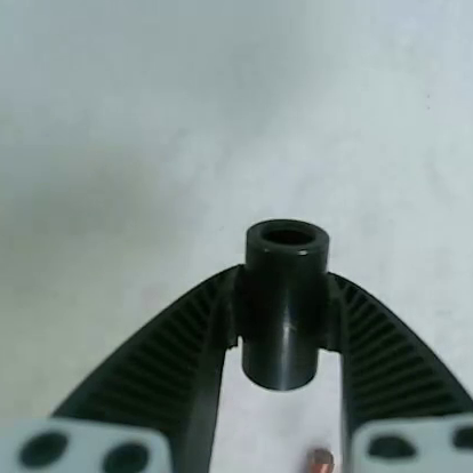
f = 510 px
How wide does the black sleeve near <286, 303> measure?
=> About 2.2 centimeters.
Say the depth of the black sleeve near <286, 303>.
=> About 11.9 centimeters.
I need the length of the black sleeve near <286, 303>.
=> About 4.2 centimeters.
